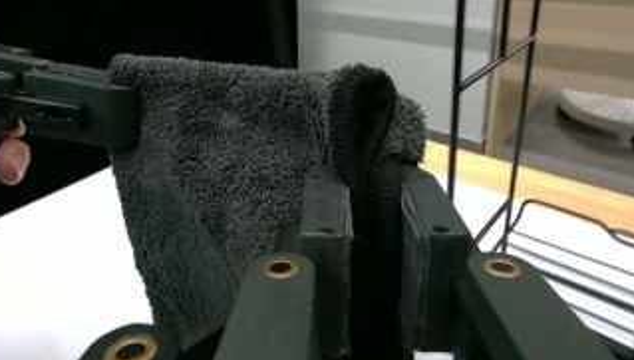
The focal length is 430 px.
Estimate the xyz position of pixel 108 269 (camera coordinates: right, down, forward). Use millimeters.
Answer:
(-198, 85, 414)

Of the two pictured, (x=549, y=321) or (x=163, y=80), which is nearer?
(x=549, y=321)

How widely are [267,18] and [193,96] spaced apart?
151.5 centimetres

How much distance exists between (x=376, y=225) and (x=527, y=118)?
1957mm

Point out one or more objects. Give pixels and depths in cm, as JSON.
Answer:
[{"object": "towel", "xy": [227, 180], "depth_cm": 14.2}]

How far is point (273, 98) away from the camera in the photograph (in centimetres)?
12.9

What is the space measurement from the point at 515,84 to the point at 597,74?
0.312m

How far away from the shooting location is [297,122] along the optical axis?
12.1 centimetres

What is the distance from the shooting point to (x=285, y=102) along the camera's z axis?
0.124m

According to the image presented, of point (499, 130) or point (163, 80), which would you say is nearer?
point (163, 80)

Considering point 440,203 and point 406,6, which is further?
point 406,6

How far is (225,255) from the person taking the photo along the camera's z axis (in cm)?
14.3

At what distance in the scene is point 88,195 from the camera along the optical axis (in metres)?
0.529

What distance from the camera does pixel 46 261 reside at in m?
0.433

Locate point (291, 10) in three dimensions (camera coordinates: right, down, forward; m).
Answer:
(-0.097, -0.645, 1.633)

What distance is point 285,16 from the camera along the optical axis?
1596mm

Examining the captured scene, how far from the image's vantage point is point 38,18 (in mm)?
1170

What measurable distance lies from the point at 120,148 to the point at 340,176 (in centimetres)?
11.3
